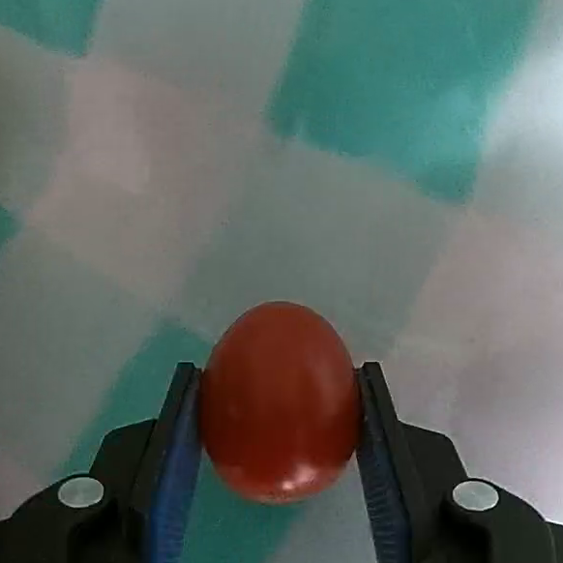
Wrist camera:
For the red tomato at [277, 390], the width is 29 mm.
